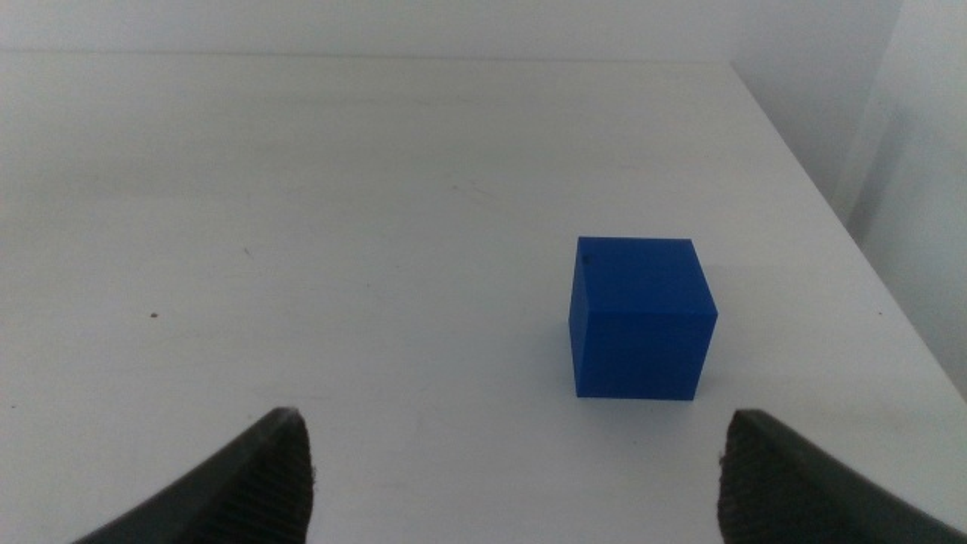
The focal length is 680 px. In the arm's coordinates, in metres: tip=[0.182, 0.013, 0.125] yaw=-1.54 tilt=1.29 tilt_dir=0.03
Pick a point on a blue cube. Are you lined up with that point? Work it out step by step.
Blue cube: at (639, 316)
Where the gripper would land if lowered straight down: below the picture
Gap right in the picture ≈ 0.056 m
Gap up in the picture ≈ 0.131 m
Picture right, in the arm's axes = (cos(yaw), sin(yaw)) = (cos(-1.54), sin(-1.54)) = (0.031, -1.000)
Picture up, in the arm's axes = (-sin(yaw), cos(yaw)) = (1.000, 0.031)
Move = gap right * picture right + gap up * picture up = 0.056 * (0.031, -1.000) + 0.131 * (1.000, 0.031) = (0.133, -0.052) m
New position = tip + move = (0.182, 0.013) + (0.133, -0.052) = (0.315, -0.039) m
Distance to move = sqrt(0.133^2 + (-0.052)^2) = 0.143 m
Lined up (within 0.02 m)? 0.143 >= 0.02, so no
